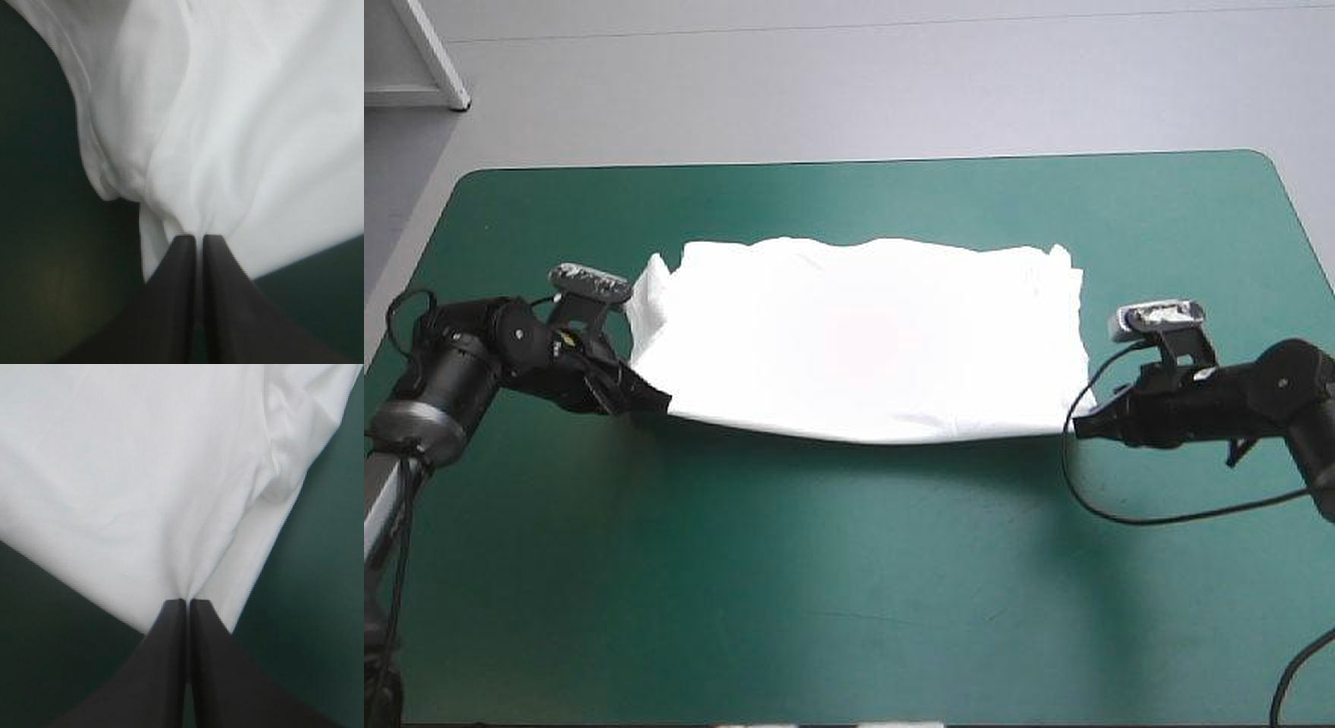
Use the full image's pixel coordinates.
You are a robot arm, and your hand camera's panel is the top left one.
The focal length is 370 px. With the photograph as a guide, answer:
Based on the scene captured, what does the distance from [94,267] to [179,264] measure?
148 millimetres

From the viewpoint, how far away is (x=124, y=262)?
9.01 inches

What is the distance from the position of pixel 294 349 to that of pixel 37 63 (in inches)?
8.72

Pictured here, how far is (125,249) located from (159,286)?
5.75 inches

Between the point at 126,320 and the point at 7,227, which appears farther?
the point at 7,227

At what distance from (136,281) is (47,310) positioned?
55 mm

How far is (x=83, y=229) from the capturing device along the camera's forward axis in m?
0.231

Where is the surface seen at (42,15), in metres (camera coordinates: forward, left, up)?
(0.218, 0.080, 0.097)

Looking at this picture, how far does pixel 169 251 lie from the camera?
10.4 cm

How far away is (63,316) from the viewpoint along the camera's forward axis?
23.1 cm

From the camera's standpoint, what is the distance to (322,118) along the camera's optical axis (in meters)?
0.204

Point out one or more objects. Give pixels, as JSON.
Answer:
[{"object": "T-shirt", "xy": [262, 136]}]

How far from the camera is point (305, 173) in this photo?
0.197 meters

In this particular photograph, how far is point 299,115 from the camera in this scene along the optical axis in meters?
0.203

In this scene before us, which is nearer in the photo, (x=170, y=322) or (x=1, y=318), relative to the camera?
(x=170, y=322)

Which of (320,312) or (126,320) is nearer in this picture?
(126,320)

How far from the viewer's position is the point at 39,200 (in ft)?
0.760

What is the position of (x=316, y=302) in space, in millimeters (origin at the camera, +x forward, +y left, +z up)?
(223, -79, -71)
